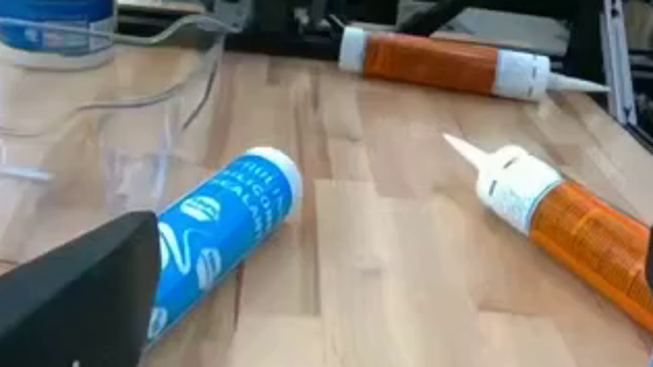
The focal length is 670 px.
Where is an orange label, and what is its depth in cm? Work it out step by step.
Location: (455, 67)
Opposite edges: (366, 53), (495, 72)
Size in pixels = √((495 - 366)² + (72 - 53)²) = 130 px
True size ≈ 13.5 cm
Distance from the camera = focal length × true size / size in pixels = 670 × 13.5 / 130 = 69.6 cm
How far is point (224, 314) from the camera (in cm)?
33.6
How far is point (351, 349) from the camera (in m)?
0.328
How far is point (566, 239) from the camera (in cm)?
39.7
